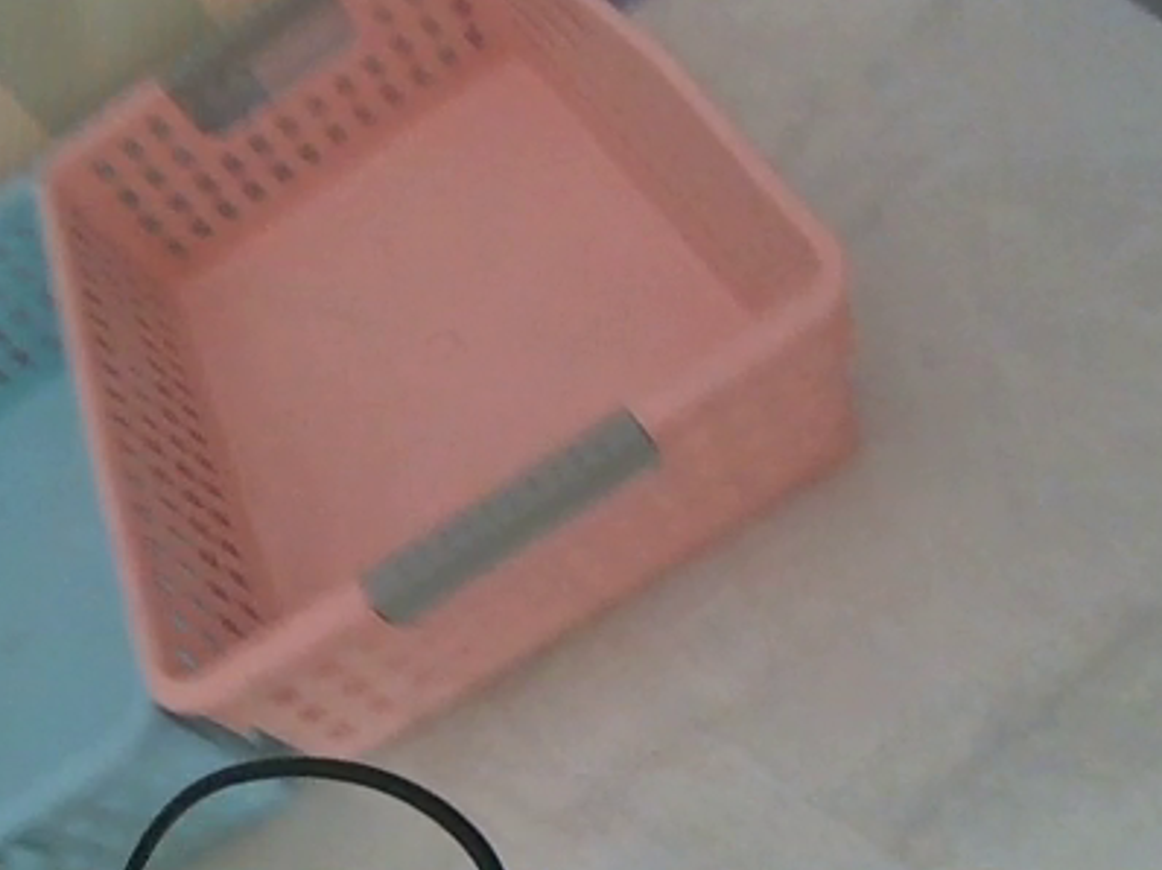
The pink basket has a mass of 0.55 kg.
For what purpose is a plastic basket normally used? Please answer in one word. Storage
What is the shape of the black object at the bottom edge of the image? A curved arc
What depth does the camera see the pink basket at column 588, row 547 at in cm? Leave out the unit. 31.5
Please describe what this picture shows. The picture shows an empty pink plastic basket with grey handles on a pale surface, beside a partly visible light blue container, with a black curved object at the bottom edge.
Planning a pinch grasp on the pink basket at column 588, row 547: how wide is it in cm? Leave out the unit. 21.0
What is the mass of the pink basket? The mass of the pink basket is 0.55 kg.
